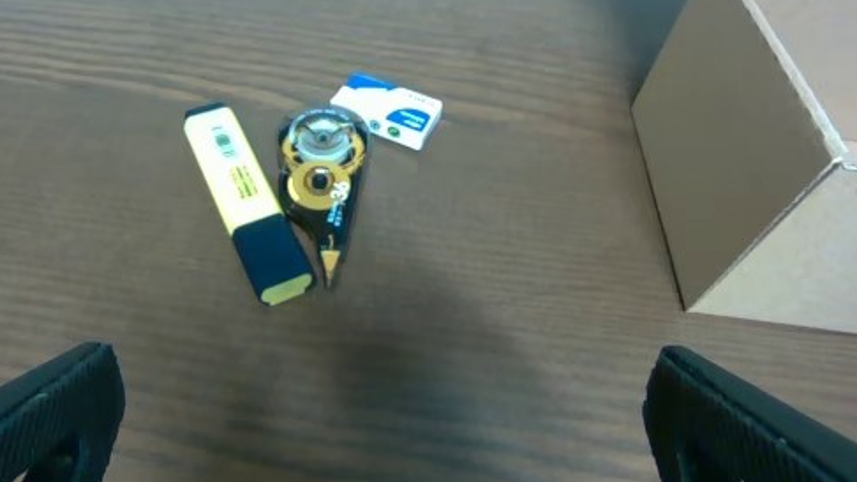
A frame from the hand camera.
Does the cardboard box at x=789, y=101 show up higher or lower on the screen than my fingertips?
higher
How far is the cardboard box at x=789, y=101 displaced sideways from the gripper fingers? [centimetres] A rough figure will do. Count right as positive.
15
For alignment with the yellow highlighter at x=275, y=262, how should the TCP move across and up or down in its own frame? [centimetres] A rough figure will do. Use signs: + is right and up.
-4, -6
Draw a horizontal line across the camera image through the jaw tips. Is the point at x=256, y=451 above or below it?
below
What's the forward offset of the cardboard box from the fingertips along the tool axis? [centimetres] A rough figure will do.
12
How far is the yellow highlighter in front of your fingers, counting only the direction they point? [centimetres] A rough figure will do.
13
